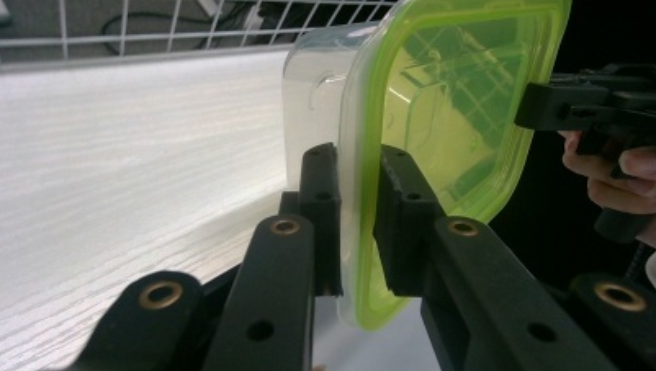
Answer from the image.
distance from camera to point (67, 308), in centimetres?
27.1 cm
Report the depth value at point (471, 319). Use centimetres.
5.6 cm
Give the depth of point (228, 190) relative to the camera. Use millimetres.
389 mm
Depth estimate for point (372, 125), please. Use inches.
3.7 in
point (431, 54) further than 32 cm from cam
no
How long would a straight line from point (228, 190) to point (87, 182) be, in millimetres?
129 mm
